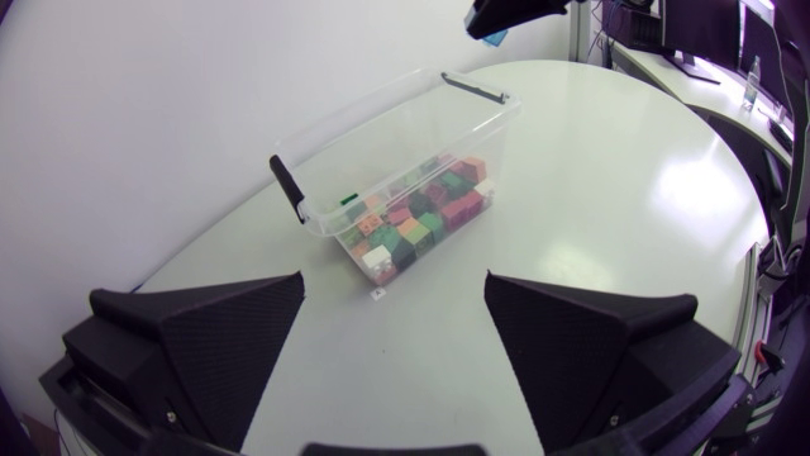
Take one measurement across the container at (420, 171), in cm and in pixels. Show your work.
True size ≈ 23.0 cm
Edge pixels: (372, 93), (449, 235)
Apparent size = sqrt((449 - 372)^2 + (235 - 93)^2) = 162 px
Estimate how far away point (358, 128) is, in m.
0.401
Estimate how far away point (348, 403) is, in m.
0.278
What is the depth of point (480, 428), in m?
0.229
